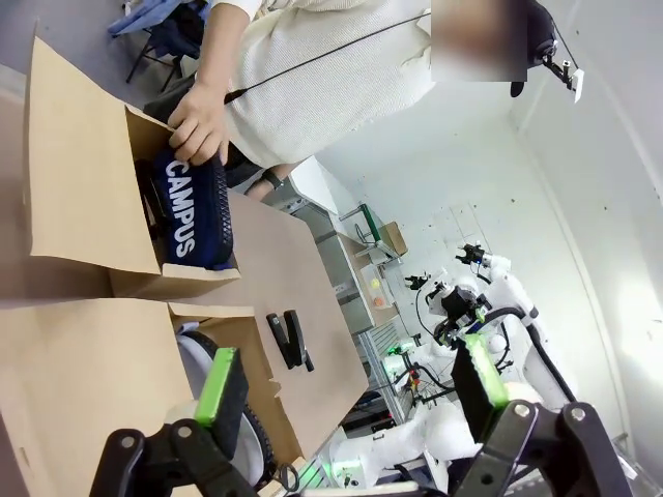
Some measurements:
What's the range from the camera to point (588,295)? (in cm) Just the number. 303.6
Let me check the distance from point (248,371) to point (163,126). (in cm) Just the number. 39.1
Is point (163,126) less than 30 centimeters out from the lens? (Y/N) N
